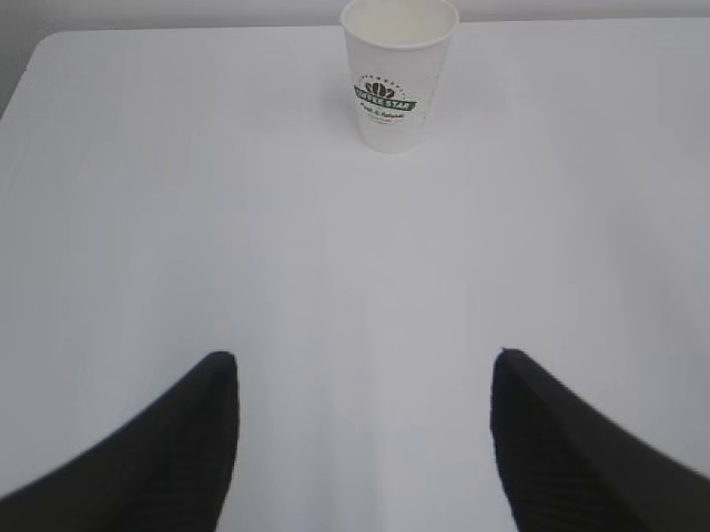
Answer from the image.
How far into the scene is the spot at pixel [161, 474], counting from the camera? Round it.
~8 centimeters
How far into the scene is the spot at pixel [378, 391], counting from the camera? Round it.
~36 centimeters
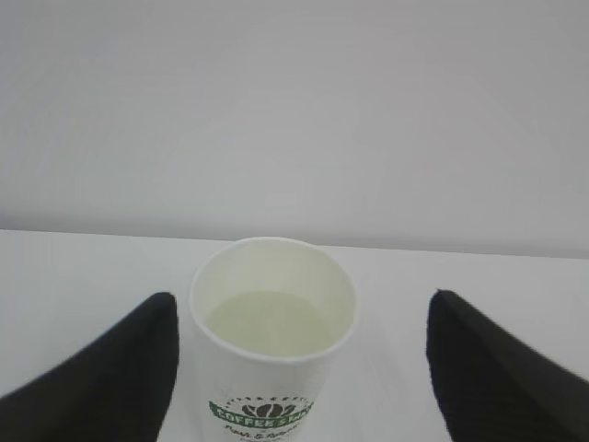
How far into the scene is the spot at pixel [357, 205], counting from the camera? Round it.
~48 centimeters
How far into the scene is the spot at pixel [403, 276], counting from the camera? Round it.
~44 centimeters
